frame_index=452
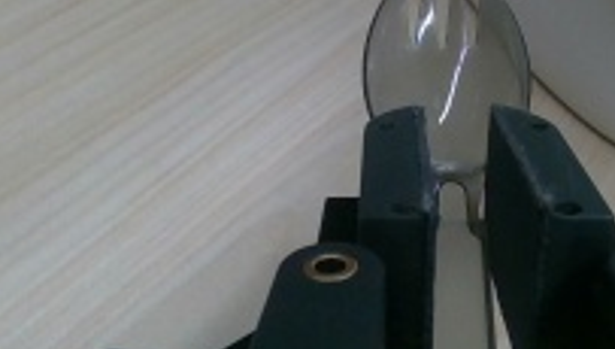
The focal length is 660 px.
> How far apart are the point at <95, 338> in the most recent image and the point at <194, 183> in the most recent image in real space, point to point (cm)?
About 5.0 cm apart.
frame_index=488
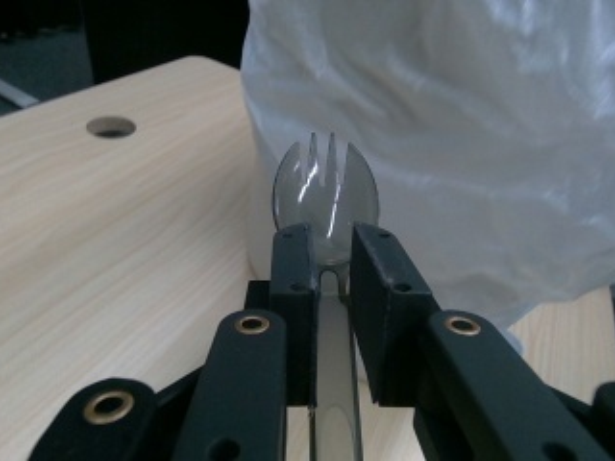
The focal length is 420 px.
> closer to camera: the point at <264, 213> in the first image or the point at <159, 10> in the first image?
The point at <264, 213> in the first image is the nearer one.
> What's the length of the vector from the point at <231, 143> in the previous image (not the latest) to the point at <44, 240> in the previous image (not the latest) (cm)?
It comes to 5.8 cm.
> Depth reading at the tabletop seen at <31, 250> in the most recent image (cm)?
About 29.1 cm from the camera.
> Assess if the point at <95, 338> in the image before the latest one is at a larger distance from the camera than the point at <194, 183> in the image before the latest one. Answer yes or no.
no
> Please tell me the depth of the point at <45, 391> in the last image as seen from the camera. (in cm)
Close to 22.3 cm.
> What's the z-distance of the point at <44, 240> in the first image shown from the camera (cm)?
Somewhere near 18.6 cm.
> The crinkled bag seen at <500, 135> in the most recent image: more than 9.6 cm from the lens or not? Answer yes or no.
yes
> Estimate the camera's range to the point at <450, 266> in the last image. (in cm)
That's 18.3 cm.
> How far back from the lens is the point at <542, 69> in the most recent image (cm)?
The depth is 14.0 cm.
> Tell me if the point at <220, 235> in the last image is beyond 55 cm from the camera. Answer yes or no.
no
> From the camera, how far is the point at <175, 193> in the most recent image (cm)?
Maybe 37.5 cm.
